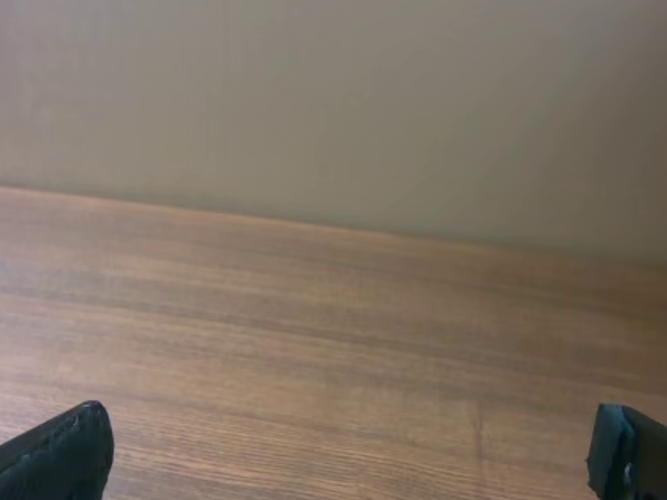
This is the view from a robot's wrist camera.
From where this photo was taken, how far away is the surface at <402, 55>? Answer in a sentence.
The surface at <402, 55> lies at roughly 0.550 m from the camera.

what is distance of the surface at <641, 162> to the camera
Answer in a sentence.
The surface at <641, 162> appears at a camera distance of 0.566 m.

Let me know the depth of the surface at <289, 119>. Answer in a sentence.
The depth of the surface at <289, 119> is 0.601 m.

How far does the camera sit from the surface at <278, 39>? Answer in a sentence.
In camera coordinates, the surface at <278, 39> has a depth of 0.562 m.

